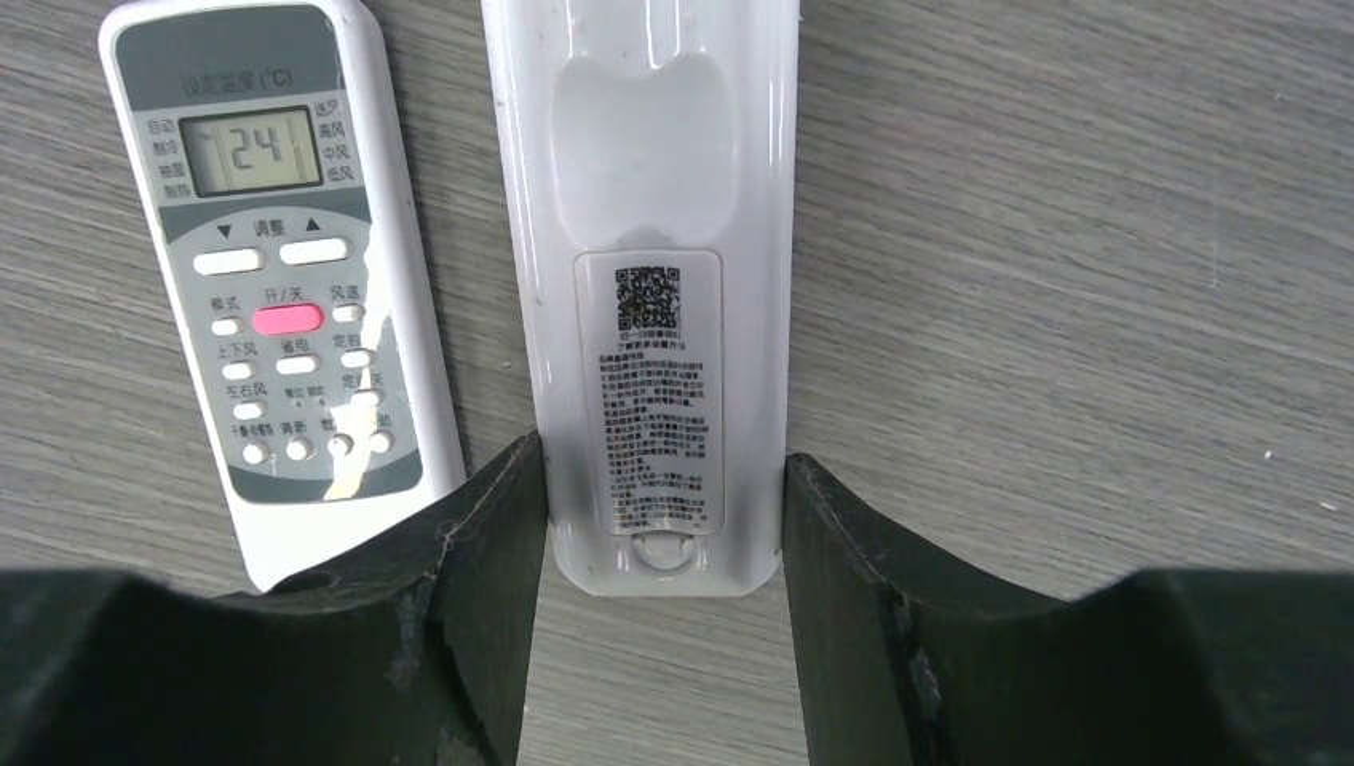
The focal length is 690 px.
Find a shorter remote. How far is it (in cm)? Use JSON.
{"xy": [273, 272], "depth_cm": 14.8}
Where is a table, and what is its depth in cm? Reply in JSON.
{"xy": [1086, 319], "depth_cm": 16.1}
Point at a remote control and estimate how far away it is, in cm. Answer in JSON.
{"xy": [663, 288], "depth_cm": 12.1}
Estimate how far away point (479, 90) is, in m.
0.151
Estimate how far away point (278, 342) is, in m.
0.150
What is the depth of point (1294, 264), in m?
0.157
